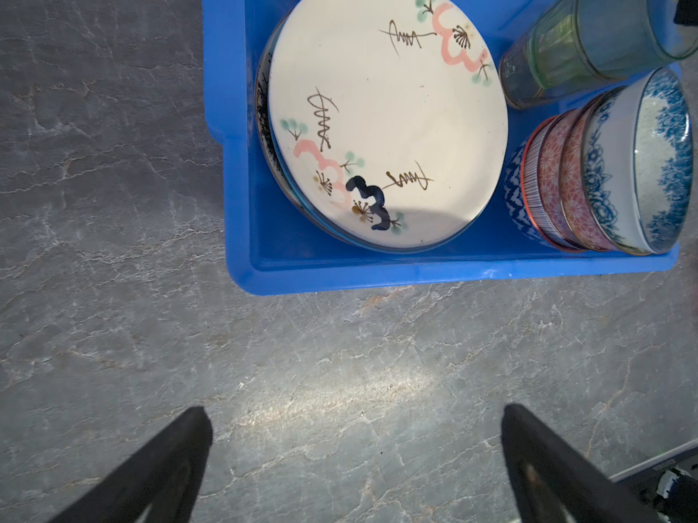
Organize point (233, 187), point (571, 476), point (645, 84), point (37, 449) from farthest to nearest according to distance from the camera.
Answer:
point (37, 449) → point (645, 84) → point (233, 187) → point (571, 476)

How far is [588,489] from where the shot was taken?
0.063 meters

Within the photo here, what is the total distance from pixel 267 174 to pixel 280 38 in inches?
3.51

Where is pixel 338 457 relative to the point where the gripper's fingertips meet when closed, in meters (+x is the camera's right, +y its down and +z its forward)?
(-0.009, 0.117, 0.176)

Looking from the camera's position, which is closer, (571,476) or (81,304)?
(571,476)

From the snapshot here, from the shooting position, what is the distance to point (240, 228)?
5.92 inches

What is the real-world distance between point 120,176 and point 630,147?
0.343 meters

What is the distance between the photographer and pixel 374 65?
237mm

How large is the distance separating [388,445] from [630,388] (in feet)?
1.132

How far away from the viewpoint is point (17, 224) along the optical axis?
202 millimetres

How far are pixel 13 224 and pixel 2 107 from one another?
0.243 feet

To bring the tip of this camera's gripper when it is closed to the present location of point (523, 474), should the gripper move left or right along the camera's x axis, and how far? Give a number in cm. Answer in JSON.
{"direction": "right", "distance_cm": 5.0}

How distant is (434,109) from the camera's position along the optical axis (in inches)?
9.89

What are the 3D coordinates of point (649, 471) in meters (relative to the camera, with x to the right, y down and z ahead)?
(0.403, 0.263, 0.398)

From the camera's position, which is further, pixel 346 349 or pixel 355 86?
pixel 346 349

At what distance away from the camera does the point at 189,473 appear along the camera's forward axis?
86 millimetres

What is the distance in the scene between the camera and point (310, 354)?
0.262 metres

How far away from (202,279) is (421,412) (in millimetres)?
235

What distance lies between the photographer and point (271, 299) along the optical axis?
0.251 metres

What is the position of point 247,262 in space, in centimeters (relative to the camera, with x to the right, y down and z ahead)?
(-5.2, 0.0, 15.2)

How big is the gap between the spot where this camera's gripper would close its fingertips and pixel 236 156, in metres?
0.127

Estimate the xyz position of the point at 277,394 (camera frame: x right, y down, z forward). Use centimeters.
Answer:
(-6.1, 10.6, 25.4)

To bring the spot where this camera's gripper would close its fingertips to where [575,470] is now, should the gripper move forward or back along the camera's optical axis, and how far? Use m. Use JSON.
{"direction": "back", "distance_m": 0.027}

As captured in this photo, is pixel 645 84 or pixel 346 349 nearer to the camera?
pixel 645 84

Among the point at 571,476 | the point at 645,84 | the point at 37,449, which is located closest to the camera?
the point at 571,476

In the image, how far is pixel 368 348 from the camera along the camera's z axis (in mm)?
278

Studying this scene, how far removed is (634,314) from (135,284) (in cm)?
56.4
